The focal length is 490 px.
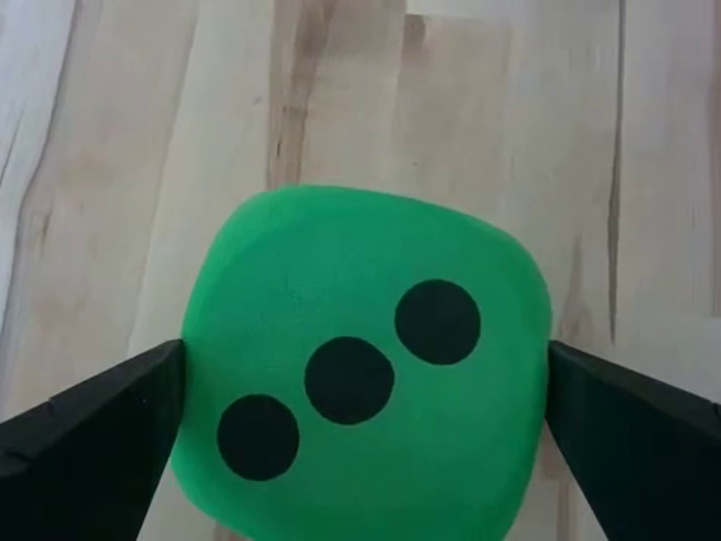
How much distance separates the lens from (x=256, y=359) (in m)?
0.103

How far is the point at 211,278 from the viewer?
0.105 m

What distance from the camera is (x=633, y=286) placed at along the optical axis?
0.172 m

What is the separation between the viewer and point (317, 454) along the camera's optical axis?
0.327ft

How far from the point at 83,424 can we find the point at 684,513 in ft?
0.284

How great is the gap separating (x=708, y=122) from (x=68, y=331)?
23.8 cm

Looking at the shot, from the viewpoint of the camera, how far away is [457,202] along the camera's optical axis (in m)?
0.175

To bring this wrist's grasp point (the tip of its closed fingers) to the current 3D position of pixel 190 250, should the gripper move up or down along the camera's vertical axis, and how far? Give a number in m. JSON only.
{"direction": "up", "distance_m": 0.027}

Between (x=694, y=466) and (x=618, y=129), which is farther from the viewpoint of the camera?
(x=618, y=129)

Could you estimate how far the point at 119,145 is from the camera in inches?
6.85

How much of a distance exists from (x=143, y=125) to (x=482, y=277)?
13.9 centimetres

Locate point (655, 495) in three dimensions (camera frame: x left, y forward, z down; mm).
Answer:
(-45, 78, 35)

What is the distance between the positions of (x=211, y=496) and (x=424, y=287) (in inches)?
2.48

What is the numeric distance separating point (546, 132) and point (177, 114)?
0.441 ft

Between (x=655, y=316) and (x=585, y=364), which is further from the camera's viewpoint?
(x=655, y=316)

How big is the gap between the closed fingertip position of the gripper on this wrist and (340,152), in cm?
9.1

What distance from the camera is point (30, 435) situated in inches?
2.38

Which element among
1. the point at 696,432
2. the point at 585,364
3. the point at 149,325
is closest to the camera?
the point at 696,432

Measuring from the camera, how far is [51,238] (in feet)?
0.550

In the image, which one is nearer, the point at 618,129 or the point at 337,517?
the point at 337,517

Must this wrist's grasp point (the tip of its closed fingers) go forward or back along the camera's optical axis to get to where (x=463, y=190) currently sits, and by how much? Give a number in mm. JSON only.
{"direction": "forward", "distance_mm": 66}

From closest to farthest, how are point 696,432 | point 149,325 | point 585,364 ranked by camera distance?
point 696,432
point 585,364
point 149,325

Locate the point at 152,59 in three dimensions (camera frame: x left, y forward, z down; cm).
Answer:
(8.0, 17.9, -8.1)

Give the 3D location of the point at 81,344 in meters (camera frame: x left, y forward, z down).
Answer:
(0.098, 0.162, 0.026)

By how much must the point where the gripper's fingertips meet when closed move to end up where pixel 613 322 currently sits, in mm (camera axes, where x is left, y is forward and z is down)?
(-84, 60, -3)

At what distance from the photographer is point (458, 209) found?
0.174 metres

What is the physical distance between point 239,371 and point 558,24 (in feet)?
0.563
